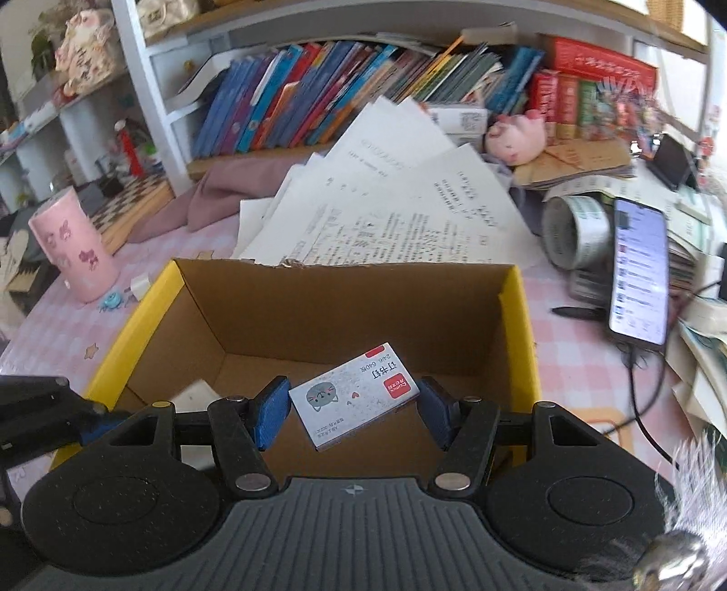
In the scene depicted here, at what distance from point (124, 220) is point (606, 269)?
720 mm

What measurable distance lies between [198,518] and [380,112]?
0.49 metres

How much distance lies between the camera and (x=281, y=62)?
1.491ft

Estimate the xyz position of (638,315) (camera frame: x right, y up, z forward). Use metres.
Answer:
(0.276, -0.012, 0.240)

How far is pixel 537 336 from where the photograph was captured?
0.922 feet

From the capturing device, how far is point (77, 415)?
106 mm

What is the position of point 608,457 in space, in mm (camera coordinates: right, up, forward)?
(55, -33, 52)

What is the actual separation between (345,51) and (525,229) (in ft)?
1.26

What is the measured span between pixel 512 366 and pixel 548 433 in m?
0.10

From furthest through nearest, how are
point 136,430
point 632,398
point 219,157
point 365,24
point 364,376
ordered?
point 219,157, point 365,24, point 632,398, point 364,376, point 136,430

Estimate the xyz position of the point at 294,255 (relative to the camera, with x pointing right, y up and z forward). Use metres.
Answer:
(-0.066, 0.056, 0.390)

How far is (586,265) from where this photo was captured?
0.980 ft

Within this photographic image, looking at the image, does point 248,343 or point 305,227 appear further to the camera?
point 305,227

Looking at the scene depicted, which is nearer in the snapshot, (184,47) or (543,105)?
(543,105)

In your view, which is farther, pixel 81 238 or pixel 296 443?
pixel 81 238

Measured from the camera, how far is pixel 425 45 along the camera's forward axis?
409mm

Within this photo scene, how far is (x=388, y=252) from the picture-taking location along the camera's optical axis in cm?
37.9

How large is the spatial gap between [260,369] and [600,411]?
0.30 meters

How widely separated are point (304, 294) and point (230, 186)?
0.35 meters

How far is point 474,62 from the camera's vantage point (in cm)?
39.7

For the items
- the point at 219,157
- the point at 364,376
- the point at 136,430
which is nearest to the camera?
the point at 136,430

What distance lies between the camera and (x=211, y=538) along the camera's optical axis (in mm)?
39

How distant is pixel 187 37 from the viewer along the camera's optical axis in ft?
1.50
